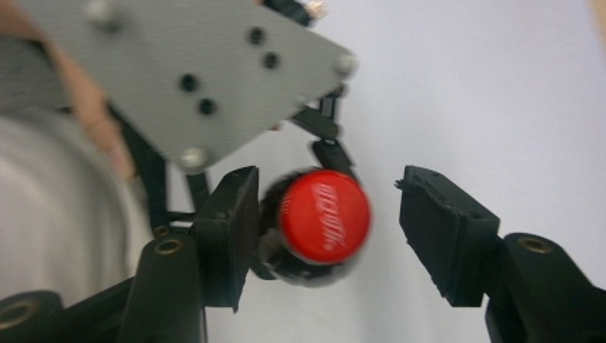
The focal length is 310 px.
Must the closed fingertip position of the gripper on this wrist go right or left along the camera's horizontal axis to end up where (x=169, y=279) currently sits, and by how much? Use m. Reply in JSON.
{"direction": "left", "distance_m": 0.038}

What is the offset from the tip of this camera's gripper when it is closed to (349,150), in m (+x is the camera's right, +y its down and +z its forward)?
(0.039, -0.027, 0.206)

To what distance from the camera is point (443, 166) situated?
1.041 feet

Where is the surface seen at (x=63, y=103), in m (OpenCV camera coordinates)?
(-0.700, -0.198, 0.903)

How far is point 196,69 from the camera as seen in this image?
0.065 metres

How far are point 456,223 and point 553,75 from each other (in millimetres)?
369

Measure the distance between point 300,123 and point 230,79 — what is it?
89 millimetres

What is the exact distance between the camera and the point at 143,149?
11.0 cm

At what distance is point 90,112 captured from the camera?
4.27 inches

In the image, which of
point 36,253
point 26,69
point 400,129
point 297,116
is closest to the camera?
point 297,116

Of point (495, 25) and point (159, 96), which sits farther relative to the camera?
point (495, 25)

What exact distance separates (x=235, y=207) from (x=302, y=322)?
0.758 ft

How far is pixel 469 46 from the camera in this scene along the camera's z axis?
1.138 feet

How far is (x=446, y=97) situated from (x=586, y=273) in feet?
0.712

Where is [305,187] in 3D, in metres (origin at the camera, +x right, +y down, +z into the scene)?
(0.001, 0.005, 0.090)

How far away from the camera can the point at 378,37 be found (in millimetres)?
346

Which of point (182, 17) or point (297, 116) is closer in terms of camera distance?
point (182, 17)

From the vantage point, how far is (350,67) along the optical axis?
0.076 meters

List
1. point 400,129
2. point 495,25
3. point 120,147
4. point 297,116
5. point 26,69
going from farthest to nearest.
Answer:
point 26,69 → point 495,25 → point 400,129 → point 297,116 → point 120,147

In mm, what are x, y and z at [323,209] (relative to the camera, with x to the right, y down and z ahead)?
(6, 11, 91)

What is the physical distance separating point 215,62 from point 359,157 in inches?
10.37

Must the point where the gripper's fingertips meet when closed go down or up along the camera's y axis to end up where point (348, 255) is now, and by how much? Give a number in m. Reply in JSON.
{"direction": "down", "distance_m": 0.019}

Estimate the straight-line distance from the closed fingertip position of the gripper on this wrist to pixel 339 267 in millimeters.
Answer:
57

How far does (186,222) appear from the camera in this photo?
154 millimetres

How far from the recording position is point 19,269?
24.4 centimetres

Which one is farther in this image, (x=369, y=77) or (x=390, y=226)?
(x=369, y=77)
